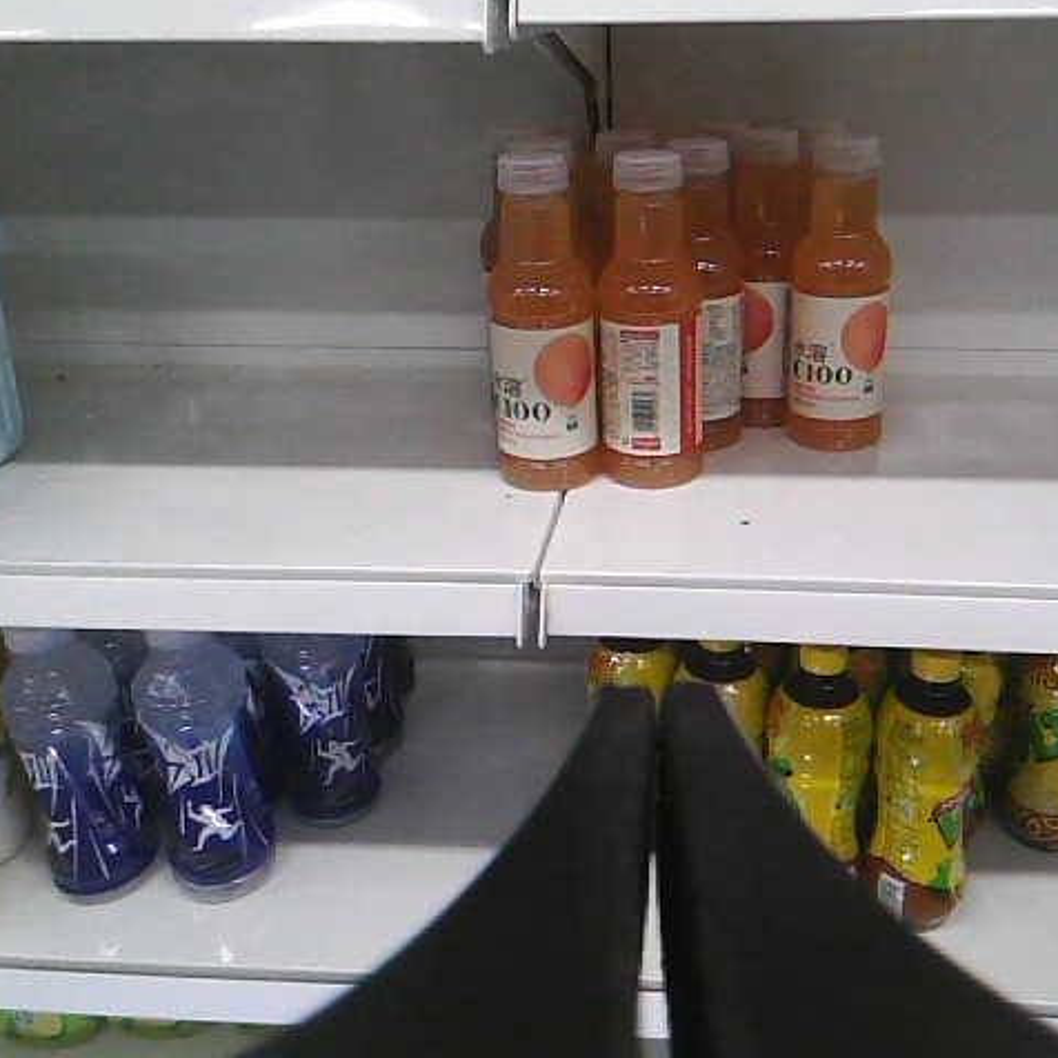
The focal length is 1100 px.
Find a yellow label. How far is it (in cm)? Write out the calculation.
Position in the image: (925, 752)
Edge pixels: (880, 788), (966, 797)
Apparent size = sqrt((966 - 880)^2 + (797 - 788)^2) = 86 px
Actual size ≈ 5.3 cm
Depth = focal length * actual size / apparent size = 1100 * 5.3 / 86 = 67.8 cm
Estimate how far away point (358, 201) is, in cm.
84.5
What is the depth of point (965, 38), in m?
0.771
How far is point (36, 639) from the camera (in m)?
0.701
